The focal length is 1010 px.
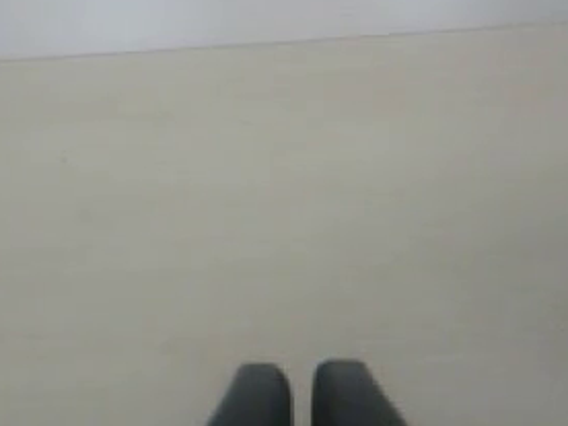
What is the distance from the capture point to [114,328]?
1.326 feet

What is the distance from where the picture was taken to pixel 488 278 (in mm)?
422

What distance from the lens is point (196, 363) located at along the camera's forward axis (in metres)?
0.384

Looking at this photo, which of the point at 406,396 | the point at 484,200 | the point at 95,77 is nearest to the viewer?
the point at 406,396

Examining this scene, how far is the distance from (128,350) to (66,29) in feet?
0.954

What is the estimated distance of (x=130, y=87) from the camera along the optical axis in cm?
59.8

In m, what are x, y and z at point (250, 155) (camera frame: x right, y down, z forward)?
(-0.017, -0.030, 0.521)

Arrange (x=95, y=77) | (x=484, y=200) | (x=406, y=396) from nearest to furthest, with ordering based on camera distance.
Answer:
1. (x=406, y=396)
2. (x=484, y=200)
3. (x=95, y=77)

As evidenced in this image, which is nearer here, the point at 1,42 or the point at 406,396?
the point at 406,396

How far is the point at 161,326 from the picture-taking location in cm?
40.4

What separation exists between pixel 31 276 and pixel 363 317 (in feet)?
0.473

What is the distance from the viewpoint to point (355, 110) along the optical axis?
560mm

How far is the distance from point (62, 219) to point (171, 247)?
6.0 cm

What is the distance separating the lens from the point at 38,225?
0.471 metres

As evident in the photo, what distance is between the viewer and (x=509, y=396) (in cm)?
36.2

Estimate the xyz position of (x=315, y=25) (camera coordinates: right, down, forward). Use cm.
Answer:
(2.0, -11.6, 62.7)

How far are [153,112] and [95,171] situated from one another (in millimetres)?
71

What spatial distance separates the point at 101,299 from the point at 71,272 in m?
0.026

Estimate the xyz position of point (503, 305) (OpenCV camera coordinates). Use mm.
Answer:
(88, 37, 407)

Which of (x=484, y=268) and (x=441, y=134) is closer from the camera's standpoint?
(x=484, y=268)

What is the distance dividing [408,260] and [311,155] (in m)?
0.104

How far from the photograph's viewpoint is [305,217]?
470 millimetres
